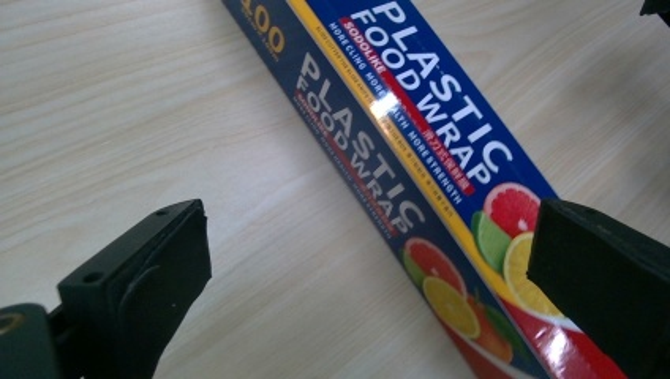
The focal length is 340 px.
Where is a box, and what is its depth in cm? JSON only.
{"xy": [447, 183], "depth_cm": 12.5}
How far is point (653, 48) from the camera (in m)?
0.273
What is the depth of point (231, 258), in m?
0.149
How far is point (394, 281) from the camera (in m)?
0.164
